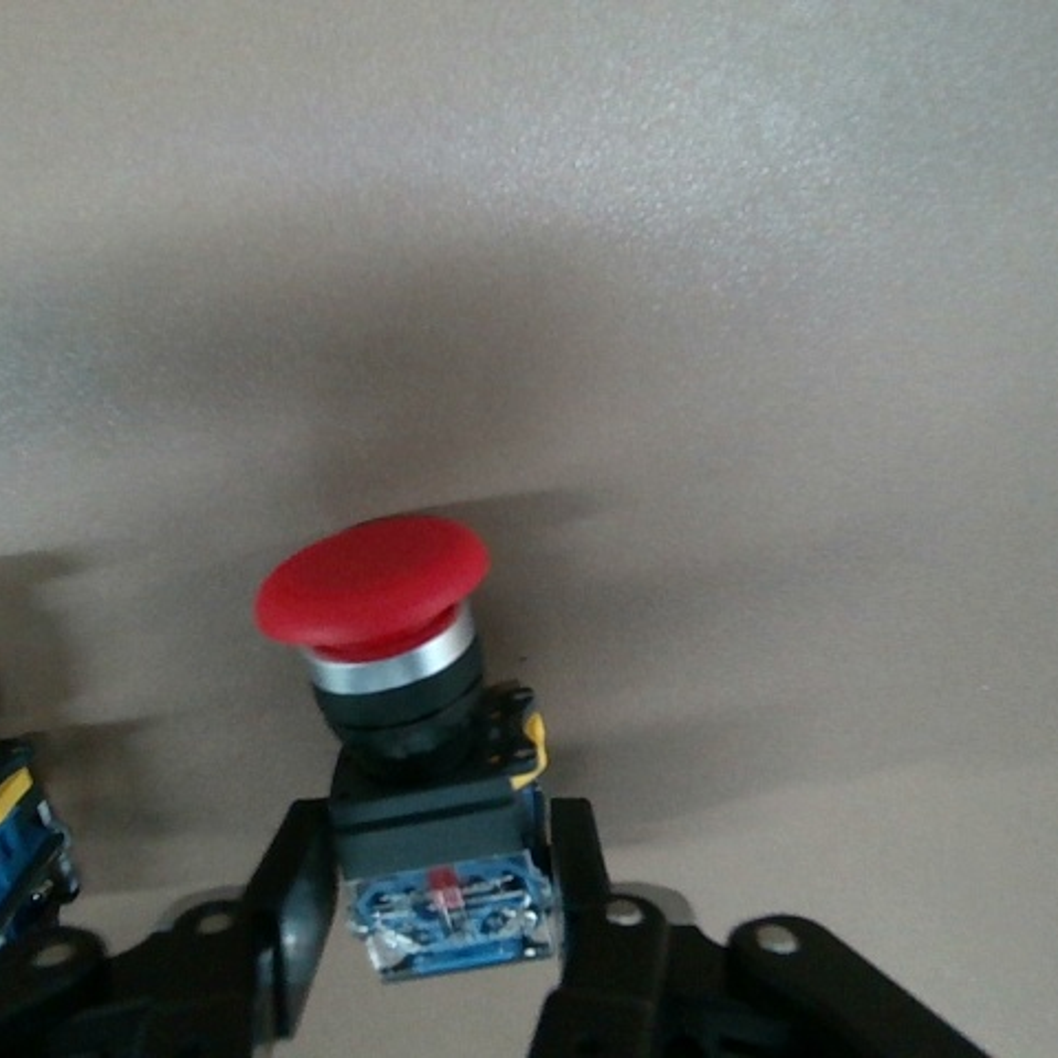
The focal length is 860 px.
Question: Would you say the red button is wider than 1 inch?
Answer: Yes

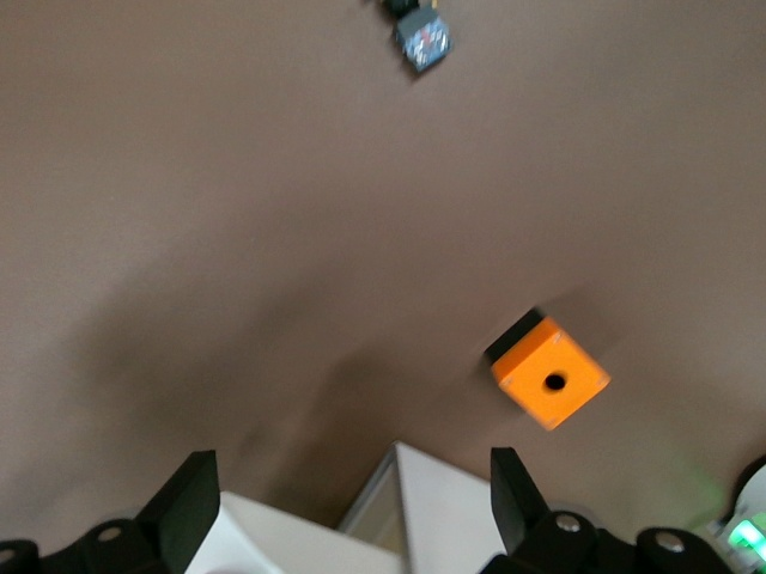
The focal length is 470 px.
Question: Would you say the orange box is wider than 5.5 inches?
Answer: No

